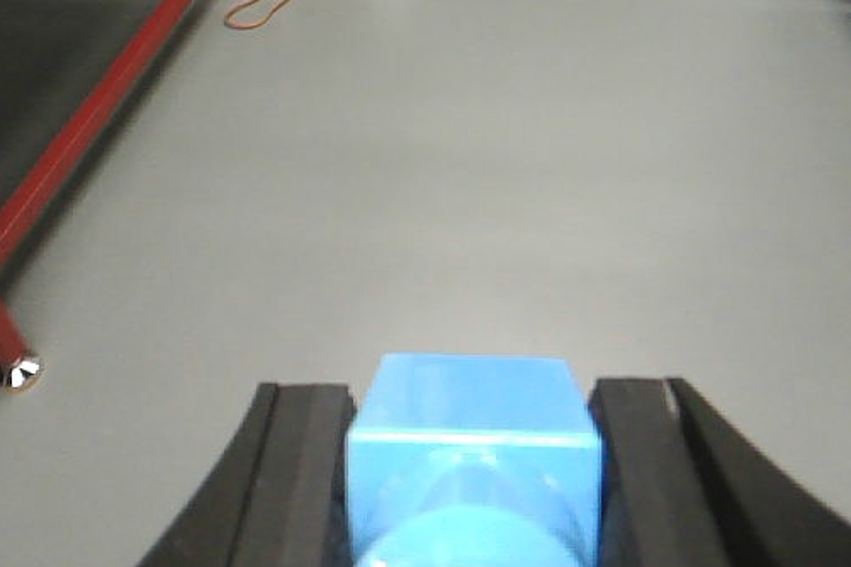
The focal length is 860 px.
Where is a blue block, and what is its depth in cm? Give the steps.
Location: (474, 450)
Opposite edges: (347, 497), (598, 504)
Size in pixels = √((598 − 347)² + (504 − 497)²) = 251 px
Real size ≈ 3.1 cm
Depth = focal length × real size / size in pixels = 860 × 3.1 / 251 = 10.6 cm
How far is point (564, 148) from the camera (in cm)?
187.4
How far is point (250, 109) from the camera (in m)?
1.966
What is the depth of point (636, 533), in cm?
9.5
